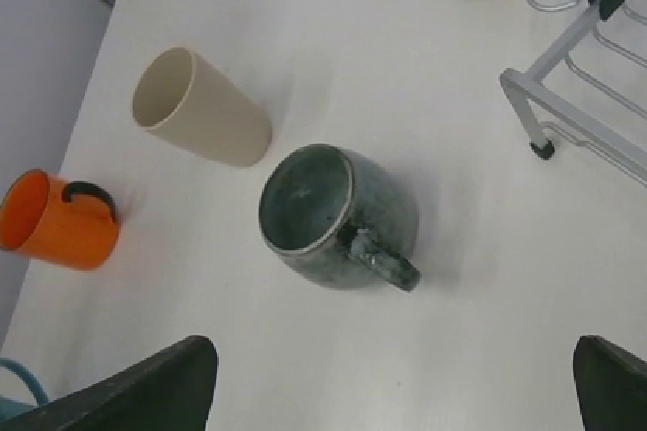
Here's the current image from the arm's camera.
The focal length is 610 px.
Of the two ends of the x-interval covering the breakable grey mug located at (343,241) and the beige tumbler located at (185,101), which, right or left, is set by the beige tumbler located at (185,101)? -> Left.
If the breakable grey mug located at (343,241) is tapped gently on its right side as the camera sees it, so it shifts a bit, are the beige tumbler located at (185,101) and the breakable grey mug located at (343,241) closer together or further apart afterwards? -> Closer together.
